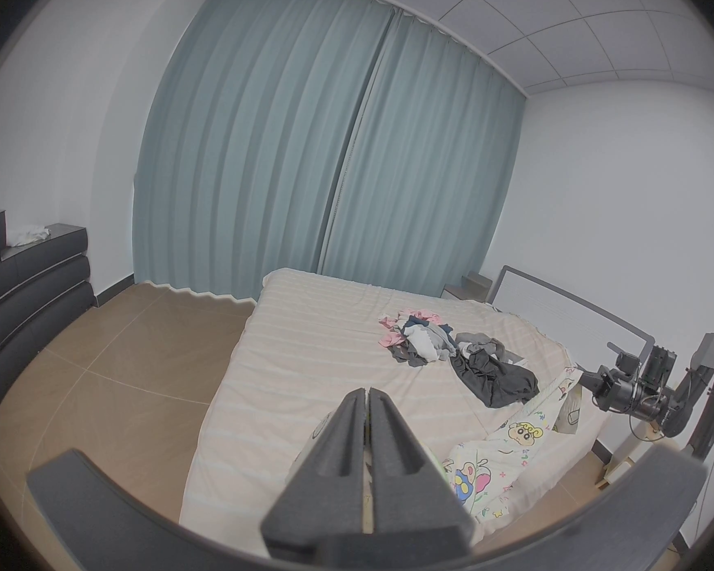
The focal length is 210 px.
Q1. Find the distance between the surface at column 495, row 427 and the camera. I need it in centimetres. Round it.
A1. 51

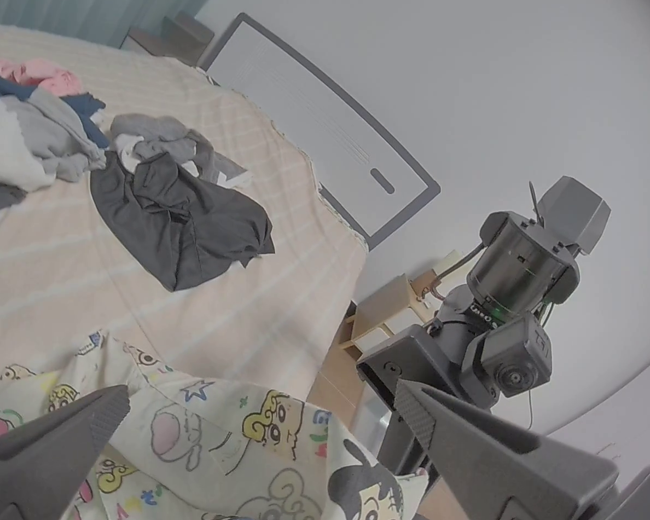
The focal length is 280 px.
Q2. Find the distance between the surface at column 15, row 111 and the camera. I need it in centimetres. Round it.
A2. 22

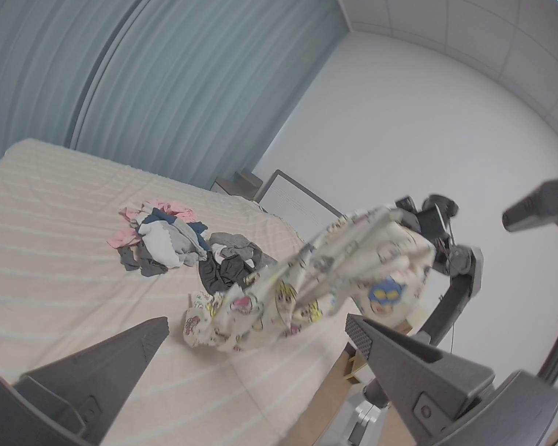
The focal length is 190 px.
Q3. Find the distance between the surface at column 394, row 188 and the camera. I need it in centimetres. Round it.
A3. 141

